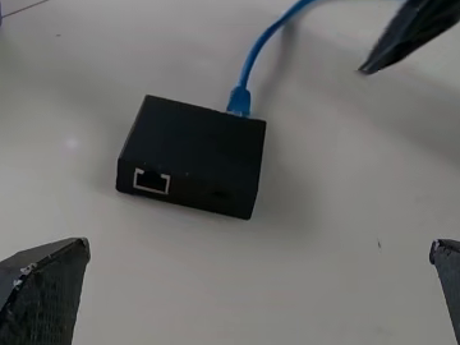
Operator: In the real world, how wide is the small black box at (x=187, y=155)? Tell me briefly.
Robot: roughly 5.6 centimeters
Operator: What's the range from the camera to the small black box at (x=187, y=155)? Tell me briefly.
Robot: Depth: 21.1 centimeters.
